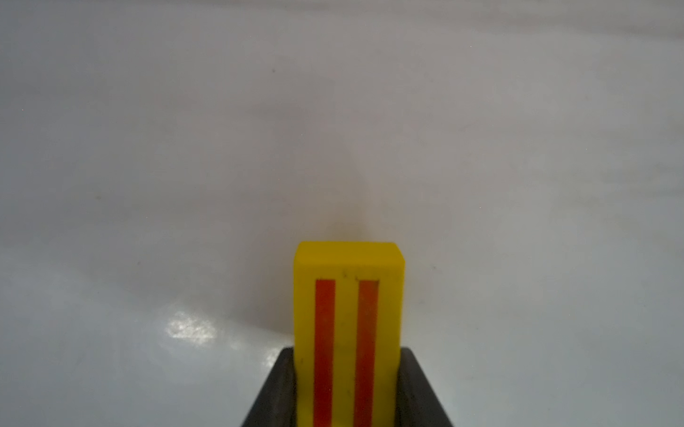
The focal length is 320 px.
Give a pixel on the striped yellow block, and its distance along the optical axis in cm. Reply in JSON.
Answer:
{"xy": [346, 353], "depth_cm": 8.1}

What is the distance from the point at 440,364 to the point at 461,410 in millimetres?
22

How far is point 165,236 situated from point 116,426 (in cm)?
6.2

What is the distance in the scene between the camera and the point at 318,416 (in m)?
0.09

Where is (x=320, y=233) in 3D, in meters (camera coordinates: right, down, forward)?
(-0.007, 0.005, 0.104)

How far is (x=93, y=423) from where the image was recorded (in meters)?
0.11

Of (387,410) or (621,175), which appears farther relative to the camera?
(621,175)

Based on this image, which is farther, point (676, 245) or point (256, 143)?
point (676, 245)

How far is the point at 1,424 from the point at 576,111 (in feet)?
0.68

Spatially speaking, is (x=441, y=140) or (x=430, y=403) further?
(x=441, y=140)

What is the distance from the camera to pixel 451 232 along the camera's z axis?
0.11 meters

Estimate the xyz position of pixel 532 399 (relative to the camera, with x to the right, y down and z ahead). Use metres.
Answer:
(0.076, 0.069, 0.131)

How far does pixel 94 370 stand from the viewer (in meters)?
0.10

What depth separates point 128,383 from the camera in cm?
10.6

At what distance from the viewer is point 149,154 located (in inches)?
3.61

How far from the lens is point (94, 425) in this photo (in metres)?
0.11

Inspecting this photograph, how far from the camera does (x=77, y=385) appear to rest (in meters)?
0.10

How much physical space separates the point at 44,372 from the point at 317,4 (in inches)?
5.23
